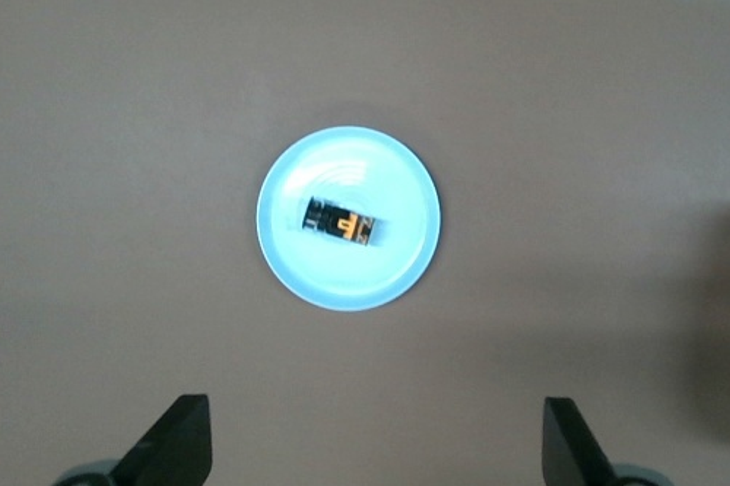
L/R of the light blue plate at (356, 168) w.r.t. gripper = left
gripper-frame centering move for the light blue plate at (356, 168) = left 4.7 centimeters, up 7.3 centimeters
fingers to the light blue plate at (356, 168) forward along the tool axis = 42.8 centimeters
